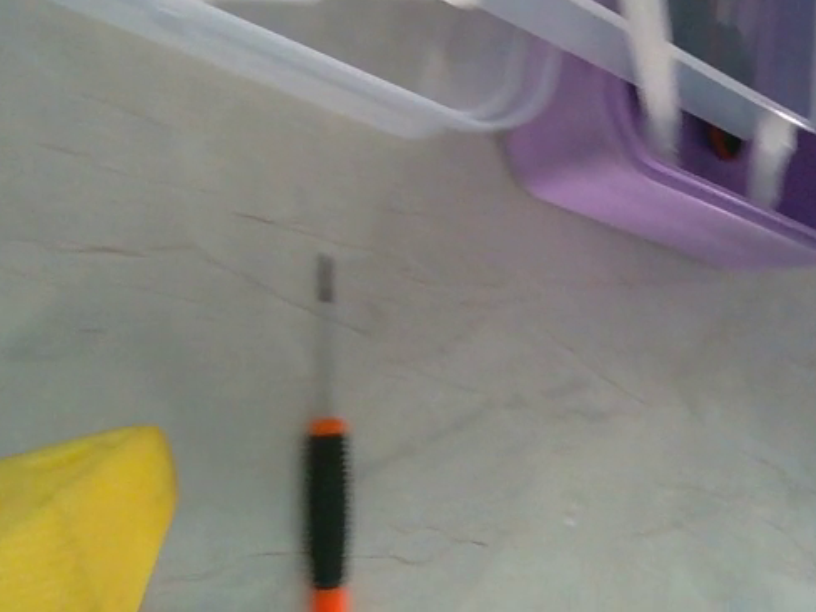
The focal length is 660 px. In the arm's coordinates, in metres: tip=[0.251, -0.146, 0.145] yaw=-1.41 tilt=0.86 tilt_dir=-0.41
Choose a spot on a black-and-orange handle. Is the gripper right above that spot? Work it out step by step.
Black-and-orange handle: pixel (326, 438)
Spot straight below the gripper: (281, 416)
Offset right in the image ≈ 0.011 m
Offset up in the image ≈ -0.006 m
Image right, in the arm's axes = (cos(yaw), sin(yaw)) = (cos(-1.41), sin(-1.41)) = (0.160, -0.987)
Image up, in the arm's axes = (-sin(yaw), cos(yaw)) = (0.987, 0.160)
Move = offset right * image right + offset up * image up = 0.011 * (0.160, -0.987) + (-0.006) * (0.987, 0.160) = (-0.004, -0.012) m
Goal = tip + move = (0.251, -0.146) + (-0.004, -0.012) = (0.247, -0.158) m
Distance to move = sqrt((-0.004)^2 + (-0.012)^2) = 0.013 m
Lined up (within 0.02 m)? 0.013 < 0.02, so yes
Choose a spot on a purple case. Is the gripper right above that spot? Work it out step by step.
Purple case: pixel (582, 158)
Spot straight below the gripper: (281, 416)
Offset right in the image ≈ 0.077 m
Offset up in the image ≈ 0.079 m
Image right, in the arm's axes = (cos(yaw), sin(yaw)) = (cos(-1.41), sin(-1.41)) = (0.160, -0.987)
Image up, in the arm's axes = (-sin(yaw), cos(yaw)) = (0.987, 0.160)
Move = offset right * image right + offset up * image up = 0.077 * (0.160, -0.987) + 0.079 * (0.987, 0.160) = (0.090, -0.063) m
Goal = tip + move = (0.251, -0.146) + (0.090, -0.063) = (0.341, -0.209) m
Distance to move = sqrt(0.090^2 + (-0.063)^2) = 0.110 m
Lined up (within 0.02 m)? 0.110 >= 0.02, so no
